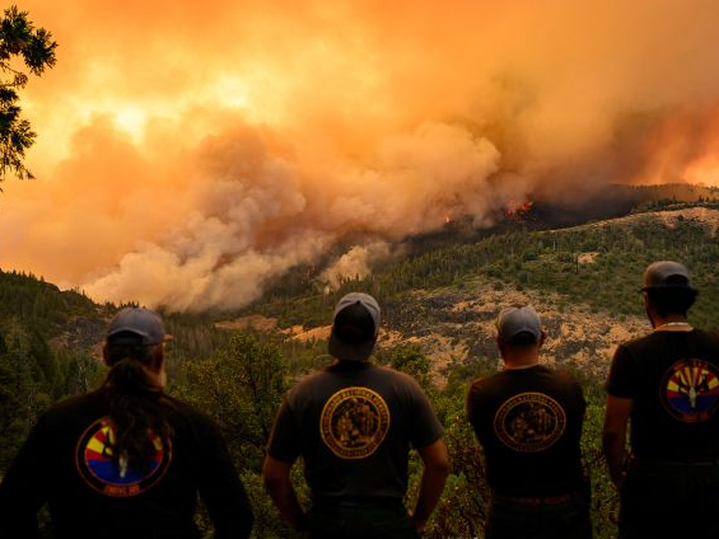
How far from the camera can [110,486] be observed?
322cm

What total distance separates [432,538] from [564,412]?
44.5 feet

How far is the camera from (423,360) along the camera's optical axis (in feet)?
124

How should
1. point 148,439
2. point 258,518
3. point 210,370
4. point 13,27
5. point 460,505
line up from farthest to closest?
point 210,370 > point 258,518 > point 460,505 > point 13,27 > point 148,439

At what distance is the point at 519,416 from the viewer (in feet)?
15.5

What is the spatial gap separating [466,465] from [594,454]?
11.6 feet

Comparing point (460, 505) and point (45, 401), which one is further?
point (45, 401)

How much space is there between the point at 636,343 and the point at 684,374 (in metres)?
0.48

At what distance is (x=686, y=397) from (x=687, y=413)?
141 millimetres

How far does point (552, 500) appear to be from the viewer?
4615mm

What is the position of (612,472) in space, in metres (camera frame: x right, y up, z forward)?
(2.41, -1.93, 4.97)

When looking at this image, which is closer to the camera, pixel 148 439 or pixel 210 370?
pixel 148 439

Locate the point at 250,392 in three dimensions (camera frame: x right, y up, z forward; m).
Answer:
(-5.92, -6.69, 29.36)

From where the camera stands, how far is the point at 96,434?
3.26 meters

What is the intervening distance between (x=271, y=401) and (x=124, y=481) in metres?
26.7

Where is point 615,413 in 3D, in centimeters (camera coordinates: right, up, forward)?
(231, -130, 471)

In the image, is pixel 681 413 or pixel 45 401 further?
pixel 45 401

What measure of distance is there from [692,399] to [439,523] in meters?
12.7

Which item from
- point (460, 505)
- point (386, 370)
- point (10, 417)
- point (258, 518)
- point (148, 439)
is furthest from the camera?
point (10, 417)

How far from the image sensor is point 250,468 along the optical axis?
29.0 metres

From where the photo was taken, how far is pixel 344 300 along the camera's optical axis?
4.43 metres

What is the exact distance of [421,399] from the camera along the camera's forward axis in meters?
4.24

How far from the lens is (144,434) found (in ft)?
10.5
